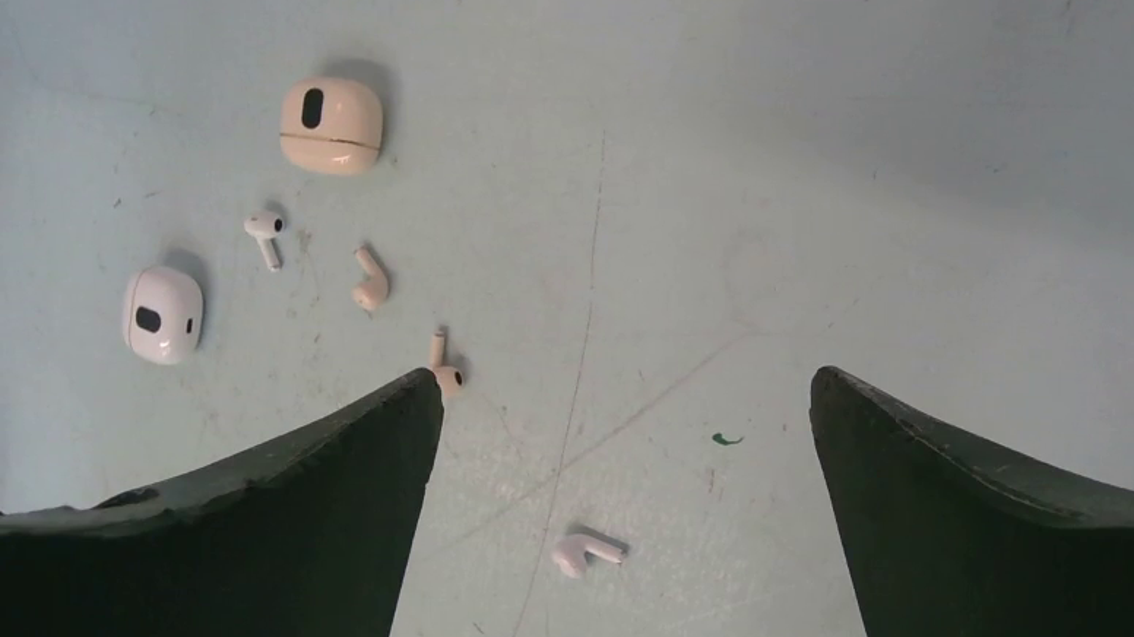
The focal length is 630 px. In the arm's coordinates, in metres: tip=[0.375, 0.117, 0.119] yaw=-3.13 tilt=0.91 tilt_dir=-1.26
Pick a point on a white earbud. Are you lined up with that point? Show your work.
White earbud: at (371, 288)
Going straight down, the gripper lands at: (725, 338)
Offset right in the picture ≈ -0.169 m
Offset up in the picture ≈ 0.022 m
Picture right, in the arm's axes = (cos(yaw), sin(yaw)) = (cos(-3.13), sin(-3.13)) = (-1.000, -0.012)
Picture up, in the arm's axes = (-sin(yaw), cos(yaw)) = (0.012, -1.000)
Move = offset right × picture right + offset up × picture up = -0.169 × (-1.000, -0.012) + 0.022 × (0.012, -1.000) = (0.169, -0.020) m
New position = tip + move = (0.375, 0.117) + (0.169, -0.020) = (0.544, 0.097) m
Length of the move = √(0.169² + (-0.020)²) = 0.170 m
Lined up (within 0.02 m)? 0.170 ≥ 0.02, so no
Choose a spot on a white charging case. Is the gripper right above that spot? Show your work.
White charging case: at (161, 330)
Going straight down, the gripper lands at: (725, 338)
Offset right in the picture ≈ -0.305 m
Offset up in the picture ≈ 0.001 m
Picture right, in the arm's axes = (cos(yaw), sin(yaw)) = (cos(-3.13), sin(-3.13)) = (-1.000, -0.012)
Picture up, in the arm's axes = (-sin(yaw), cos(yaw)) = (0.012, -1.000)
Move = offset right × picture right + offset up × picture up = -0.305 × (-1.000, -0.012) + 0.001 × (0.012, -1.000) = (0.305, 0.003) m
New position = tip + move = (0.375, 0.117) + (0.305, 0.003) = (0.680, 0.120) m
Length of the move = √(0.305² + 0.003²) = 0.305 m
Lined up (within 0.02 m)? 0.305 ≥ 0.02, so no
